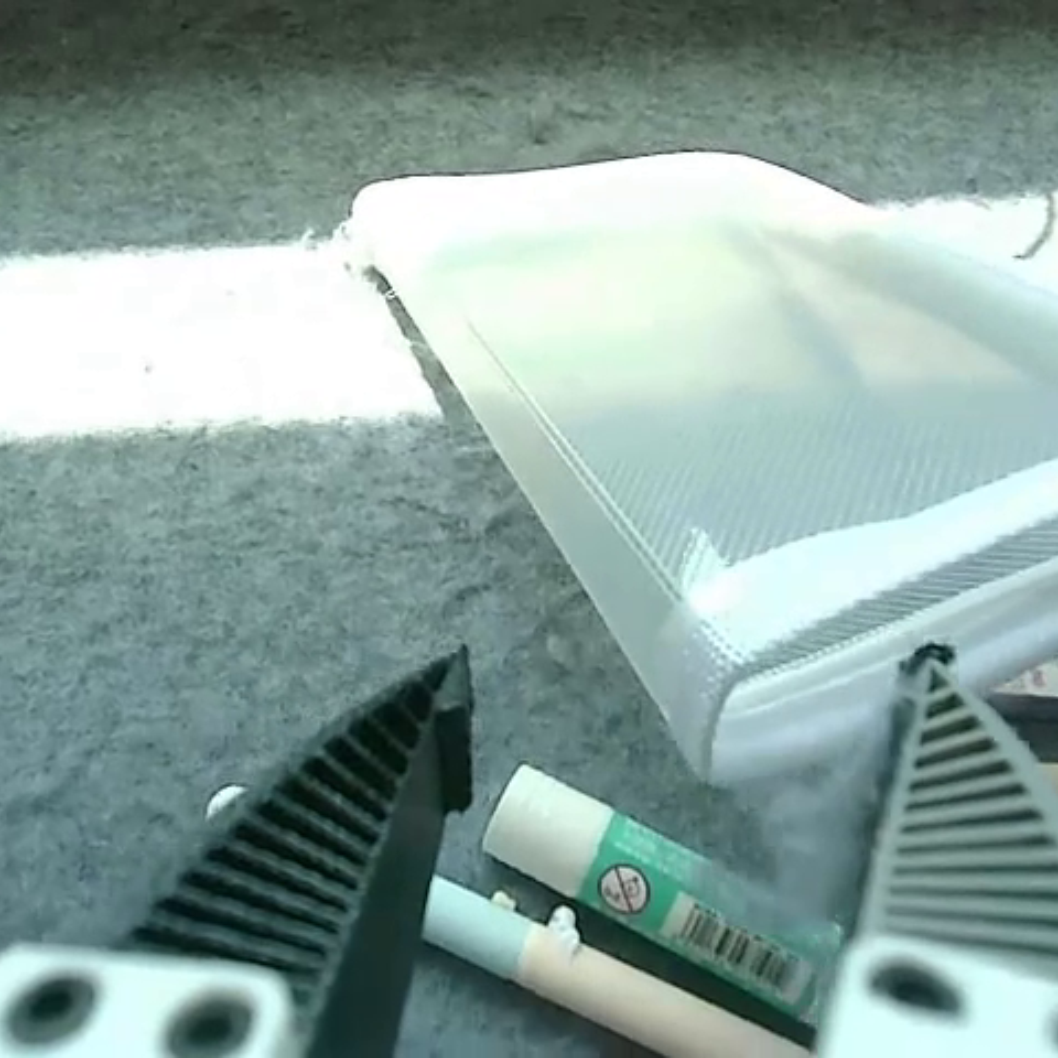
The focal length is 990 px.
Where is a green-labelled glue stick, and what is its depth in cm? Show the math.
Location: (547, 832)
Edge pixels: (645, 935), (689, 851)
Span in the image = √((689 - 645)² + (935 - 851)²) = 95 px
True span ≈ 1.8 cm
Distance from the camera = focal length × true span / span in the image = 990 × 1.8 / 95 = 18.8 cm
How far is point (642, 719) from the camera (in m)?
0.229
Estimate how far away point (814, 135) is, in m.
0.353
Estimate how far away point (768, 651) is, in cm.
13.0
